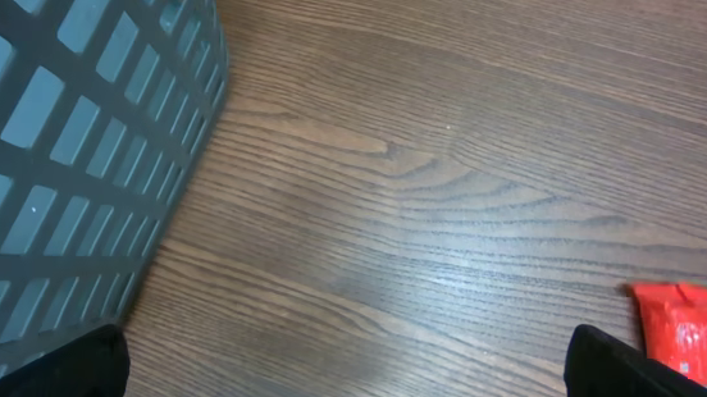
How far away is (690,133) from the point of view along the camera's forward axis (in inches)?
12.96

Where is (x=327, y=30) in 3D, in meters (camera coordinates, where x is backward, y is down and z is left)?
(-0.342, -0.139, 0.022)

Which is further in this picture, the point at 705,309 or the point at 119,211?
the point at 705,309

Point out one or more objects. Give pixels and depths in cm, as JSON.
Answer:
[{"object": "red sachet", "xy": [692, 334], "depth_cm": 26.8}]

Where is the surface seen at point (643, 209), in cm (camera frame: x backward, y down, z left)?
(-31.7, 0.8, -21.9)

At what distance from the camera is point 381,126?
0.327 meters

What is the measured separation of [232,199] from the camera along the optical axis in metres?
0.314

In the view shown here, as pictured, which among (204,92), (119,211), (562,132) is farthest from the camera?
(562,132)

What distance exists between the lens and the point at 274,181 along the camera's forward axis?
317 millimetres

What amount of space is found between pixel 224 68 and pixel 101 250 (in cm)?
14.4

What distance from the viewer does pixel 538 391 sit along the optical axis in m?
0.291

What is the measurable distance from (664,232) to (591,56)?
0.148m

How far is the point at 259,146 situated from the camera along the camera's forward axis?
12.68 inches

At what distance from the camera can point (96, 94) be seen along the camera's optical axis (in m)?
0.158

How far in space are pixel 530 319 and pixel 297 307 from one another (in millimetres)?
168

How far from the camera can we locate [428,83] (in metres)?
0.334

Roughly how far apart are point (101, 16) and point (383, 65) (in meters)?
0.227
